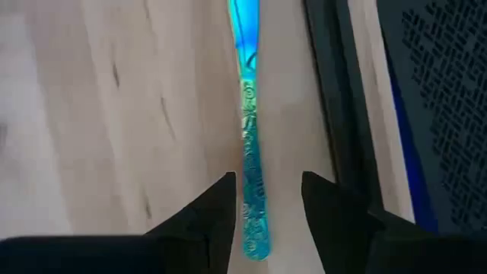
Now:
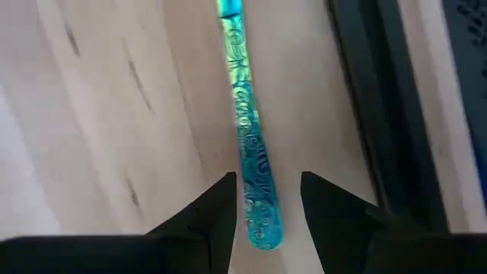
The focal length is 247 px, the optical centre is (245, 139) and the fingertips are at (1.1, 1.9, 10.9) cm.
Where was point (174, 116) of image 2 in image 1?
[191, 142]
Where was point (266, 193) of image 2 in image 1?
[260, 213]
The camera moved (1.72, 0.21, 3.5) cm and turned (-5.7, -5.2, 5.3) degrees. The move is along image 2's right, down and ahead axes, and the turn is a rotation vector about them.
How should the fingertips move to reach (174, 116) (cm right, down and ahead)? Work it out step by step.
Match in image 1: (191, 142)
Lens distortion: small
Corrected for the turn = (191, 142) rotated by (5.7, 5.2, -5.3) degrees = (213, 121)
Shift in x = 213 - 174 = 39 px
Pixels from centre = 213 - 245 = -32 px
Depth = (focal length * move right - pixels from centre * move ahead) / shift = (247 * 1.72 - (-32) * 3.5) / 39 = (424.84 - (-112)) / 39 = 536.84 / 39 = 13.8 cm
Right of the camera = (x - centre x) * depth / focal length = (174 - 245) * 13.8 / 247 = -4.0 cm
Down from the camera = (y - centre y) * depth / focal length = (116 - 139) * 13.8 / 247 = -1.3 cm
From the fingertips = (right, down, depth) - fingertips = (-4.0, -1.3, 13.8) - (1.1, 1.9, 10.9) = (-5.1, -3.2, 2.9) cm
Would the fingertips close on that exact spot? no
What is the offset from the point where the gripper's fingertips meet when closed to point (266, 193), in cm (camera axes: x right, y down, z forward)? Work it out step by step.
Match in image 1: (260, 213)
Lens distortion: small
Corrected for the turn = (260, 213) rotated by (5.7, 5.2, -5.3) degrees = (288, 185)
Shift in x = 288 - 266 = 22 px
Pixels from centre = 288 - 245 = 43 px
Depth = (focal length * move right - pixels from centre * move ahead) / shift = (247 * 1.72 - 43 * 3.5) / 22 = (424.84 - 150.5) / 22 = 274.34 / 22 = 12.5 cm
Right of the camera = (x - centre x) * depth / focal length = (266 - 245) * 12.5 / 247 = 1.1 cm
Down from the camera = (y - centre y) * depth / focal length = (193 - 139) * 12.5 / 247 = 2.7 cm
From the fingertips = (right, down, depth) - fingertips = (1.1, 2.7, 12.5) - (1.1, 1.9, 10.9) = (0.0, 0.8, 1.6) cm
Would the fingertips close on that exact spot? maybe
